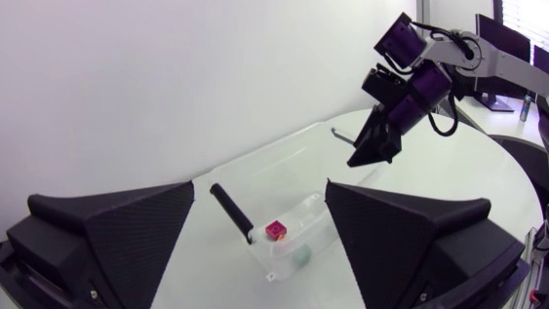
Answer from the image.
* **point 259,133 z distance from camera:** 71.1 cm.
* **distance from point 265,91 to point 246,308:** 57.1 cm.
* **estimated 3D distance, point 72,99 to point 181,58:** 28.9 cm.
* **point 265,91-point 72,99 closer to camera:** Point 72,99.
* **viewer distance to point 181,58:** 45.7 cm.
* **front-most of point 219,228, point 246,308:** Point 246,308.
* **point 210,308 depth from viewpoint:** 31.4 cm.
